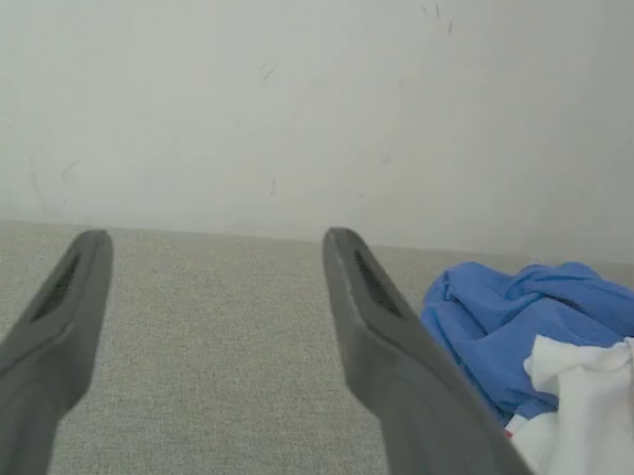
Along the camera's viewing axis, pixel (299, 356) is 0.35 meters out.
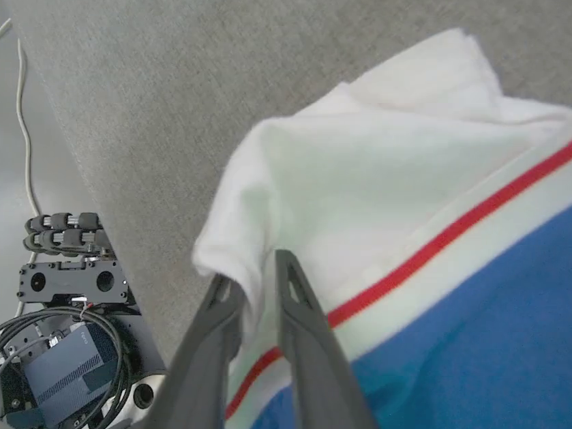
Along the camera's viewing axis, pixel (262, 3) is 0.14 meters out.
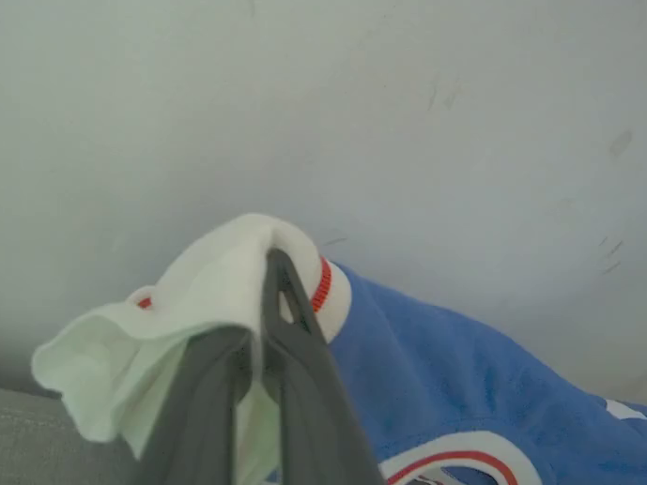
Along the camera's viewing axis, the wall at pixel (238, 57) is 0.18 meters out.
